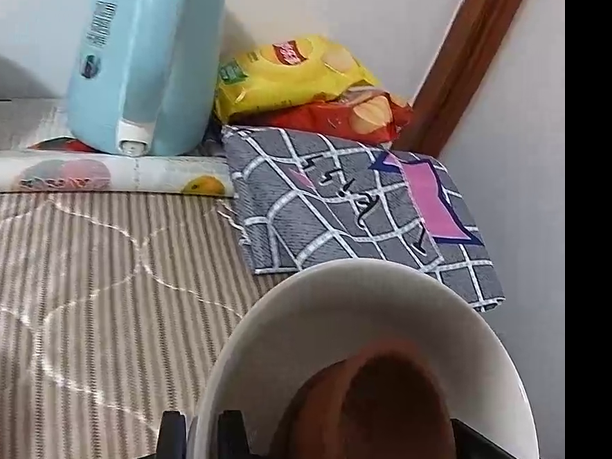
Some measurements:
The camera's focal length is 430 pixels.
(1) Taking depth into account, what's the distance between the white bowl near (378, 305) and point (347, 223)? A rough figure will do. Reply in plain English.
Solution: The Euclidean distance from the white bowl near (378, 305) to point (347, 223) measures 0.22 meters.
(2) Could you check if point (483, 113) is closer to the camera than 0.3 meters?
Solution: No.
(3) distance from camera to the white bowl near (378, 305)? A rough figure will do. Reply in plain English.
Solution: The white bowl near (378, 305) is at a depth of 0.14 meters.
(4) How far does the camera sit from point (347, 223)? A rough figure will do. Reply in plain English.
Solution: In this image, the depth of point (347, 223) is roughly 0.36 meters.
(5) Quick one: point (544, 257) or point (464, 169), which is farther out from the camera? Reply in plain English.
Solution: Seen from the camera, of point (464, 169) and point (544, 257) the further one is point (464, 169).
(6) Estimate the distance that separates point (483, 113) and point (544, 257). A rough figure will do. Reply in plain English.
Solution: Point (483, 113) and point (544, 257) sit about 0.22 meters from each other.
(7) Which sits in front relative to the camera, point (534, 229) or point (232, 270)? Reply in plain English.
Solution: Checking point (534, 229) against point (232, 270), the one with less depth is point (232, 270).
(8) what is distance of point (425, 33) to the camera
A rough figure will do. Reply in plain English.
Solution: Along the camera's viewing axis, point (425, 33) is 0.56 meters out.
